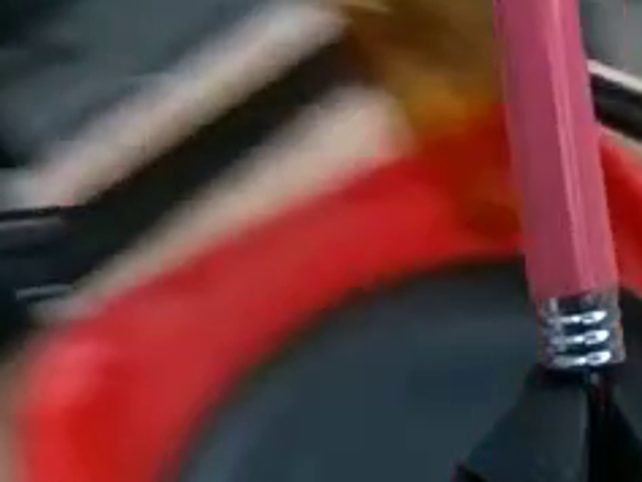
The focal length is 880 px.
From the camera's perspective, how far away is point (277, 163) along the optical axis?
0.637 m

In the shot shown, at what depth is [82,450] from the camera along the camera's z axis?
507mm

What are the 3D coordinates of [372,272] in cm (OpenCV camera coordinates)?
(3.1, 1.8, 50.9)

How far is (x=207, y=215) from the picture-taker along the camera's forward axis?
2.058 ft

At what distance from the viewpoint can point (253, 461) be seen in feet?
1.359

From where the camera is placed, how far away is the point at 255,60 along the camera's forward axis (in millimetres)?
742

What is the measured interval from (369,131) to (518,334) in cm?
25.2

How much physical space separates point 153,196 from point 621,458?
592mm

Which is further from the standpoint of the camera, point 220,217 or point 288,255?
point 220,217

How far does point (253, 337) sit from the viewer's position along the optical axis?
0.515 m

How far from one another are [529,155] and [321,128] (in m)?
0.556

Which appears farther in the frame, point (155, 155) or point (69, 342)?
point (155, 155)

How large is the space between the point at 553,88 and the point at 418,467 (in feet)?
1.032

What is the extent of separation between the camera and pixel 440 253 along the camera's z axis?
495mm

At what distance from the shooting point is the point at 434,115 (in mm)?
441

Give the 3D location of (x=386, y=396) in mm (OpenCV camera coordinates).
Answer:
(32, 73, 417)

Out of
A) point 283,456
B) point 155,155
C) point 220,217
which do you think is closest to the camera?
point 283,456

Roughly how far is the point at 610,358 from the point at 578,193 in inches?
0.75

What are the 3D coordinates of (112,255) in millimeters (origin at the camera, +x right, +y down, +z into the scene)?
(-133, 10, 628)

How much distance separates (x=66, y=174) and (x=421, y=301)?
40.3 cm

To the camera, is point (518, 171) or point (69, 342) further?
point (69, 342)

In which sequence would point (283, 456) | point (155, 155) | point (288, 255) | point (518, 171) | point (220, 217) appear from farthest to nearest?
point (155, 155)
point (220, 217)
point (288, 255)
point (283, 456)
point (518, 171)

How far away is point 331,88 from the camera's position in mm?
669
